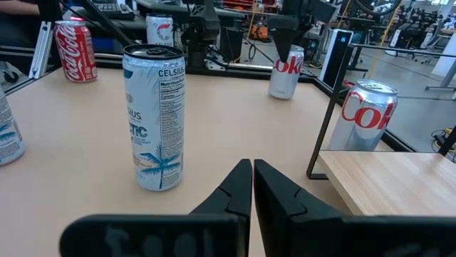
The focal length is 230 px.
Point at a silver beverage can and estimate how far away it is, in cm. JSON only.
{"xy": [154, 63], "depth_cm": 19.8}
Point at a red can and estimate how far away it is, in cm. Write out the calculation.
Position in the image: (72, 33)
Opposite edges: (69, 20), (81, 81)
Apparent span = sqrt((81 - 69)^2 + (81 - 20)^2) = 62 px
True span ≈ 13.6 cm
Depth = focal length * true span / apparent span = 230 * 13.6 / 62 = 50.5 cm
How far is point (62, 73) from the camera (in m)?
0.591
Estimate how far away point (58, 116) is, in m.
0.404
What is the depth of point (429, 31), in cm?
369.6
